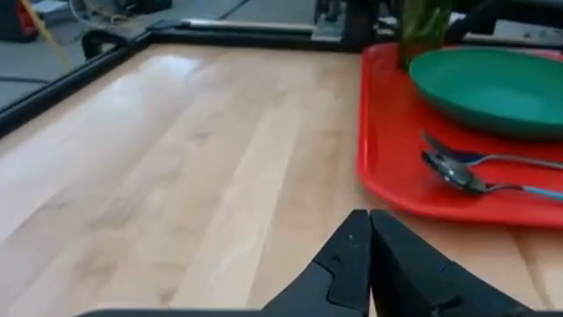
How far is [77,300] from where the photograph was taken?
0.263m

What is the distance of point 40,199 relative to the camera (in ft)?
1.167

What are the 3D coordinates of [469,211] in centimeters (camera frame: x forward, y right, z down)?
(28.8, 14.1, 4.0)

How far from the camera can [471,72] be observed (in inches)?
21.16

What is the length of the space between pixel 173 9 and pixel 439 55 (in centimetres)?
433.2

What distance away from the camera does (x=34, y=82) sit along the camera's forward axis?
2.846 meters

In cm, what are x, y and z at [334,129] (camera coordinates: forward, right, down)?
(44.9, 6.1, -3.2)

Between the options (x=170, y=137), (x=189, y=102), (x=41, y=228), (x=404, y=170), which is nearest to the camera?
(x=41, y=228)

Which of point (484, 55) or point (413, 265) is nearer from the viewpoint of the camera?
point (413, 265)

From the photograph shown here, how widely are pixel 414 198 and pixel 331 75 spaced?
1.014 feet

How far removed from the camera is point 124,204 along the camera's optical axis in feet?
1.137

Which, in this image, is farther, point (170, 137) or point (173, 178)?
point (170, 137)

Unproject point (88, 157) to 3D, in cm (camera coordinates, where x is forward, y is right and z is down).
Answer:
(41.4, -18.5, -0.1)

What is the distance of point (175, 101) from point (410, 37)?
338 millimetres

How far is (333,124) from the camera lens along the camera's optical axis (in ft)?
1.513

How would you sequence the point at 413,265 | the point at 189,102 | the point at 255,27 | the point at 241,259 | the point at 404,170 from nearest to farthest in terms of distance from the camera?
the point at 413,265
the point at 241,259
the point at 404,170
the point at 189,102
the point at 255,27

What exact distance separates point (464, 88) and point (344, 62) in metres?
0.203

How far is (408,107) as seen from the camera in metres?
0.496

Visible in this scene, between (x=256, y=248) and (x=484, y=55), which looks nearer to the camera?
(x=256, y=248)

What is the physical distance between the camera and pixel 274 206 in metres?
0.335

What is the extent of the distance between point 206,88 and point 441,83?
1.031 feet

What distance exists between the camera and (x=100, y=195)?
0.358 m

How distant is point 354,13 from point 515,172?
1.322 feet
